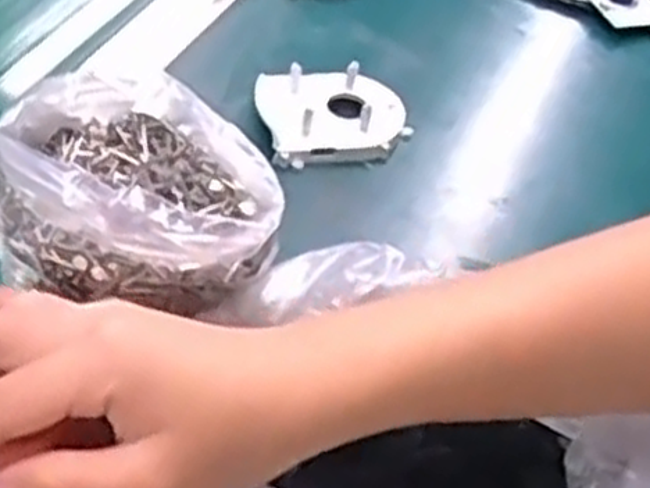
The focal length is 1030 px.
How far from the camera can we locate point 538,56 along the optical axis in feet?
2.11

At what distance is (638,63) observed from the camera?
650 millimetres

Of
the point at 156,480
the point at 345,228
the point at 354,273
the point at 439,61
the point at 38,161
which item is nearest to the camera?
the point at 156,480

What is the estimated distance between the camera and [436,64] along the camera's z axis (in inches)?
24.32

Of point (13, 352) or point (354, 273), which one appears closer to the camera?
point (13, 352)

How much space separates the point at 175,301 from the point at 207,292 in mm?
13

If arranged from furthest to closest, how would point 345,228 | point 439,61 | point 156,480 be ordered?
point 439,61
point 345,228
point 156,480

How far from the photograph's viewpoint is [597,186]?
0.58m

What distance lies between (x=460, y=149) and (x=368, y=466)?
246 millimetres

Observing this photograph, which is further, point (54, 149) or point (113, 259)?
point (54, 149)

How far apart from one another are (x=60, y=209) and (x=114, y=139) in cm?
7.0

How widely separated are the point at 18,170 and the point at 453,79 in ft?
1.04

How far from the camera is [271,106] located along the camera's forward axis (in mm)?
555

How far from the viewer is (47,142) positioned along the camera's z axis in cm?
42.8

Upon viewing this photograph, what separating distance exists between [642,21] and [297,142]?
0.27m

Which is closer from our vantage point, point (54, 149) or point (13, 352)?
point (13, 352)

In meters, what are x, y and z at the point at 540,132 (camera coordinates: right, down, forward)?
(0.124, -0.064, 0.597)

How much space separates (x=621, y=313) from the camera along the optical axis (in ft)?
1.17

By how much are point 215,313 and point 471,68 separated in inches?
11.43

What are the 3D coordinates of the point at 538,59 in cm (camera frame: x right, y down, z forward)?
(13.2, -11.5, 64.4)

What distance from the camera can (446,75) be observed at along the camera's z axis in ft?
2.01

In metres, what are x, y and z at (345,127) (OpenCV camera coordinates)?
(0.011, -0.064, 0.561)

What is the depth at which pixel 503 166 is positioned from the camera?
0.57 metres
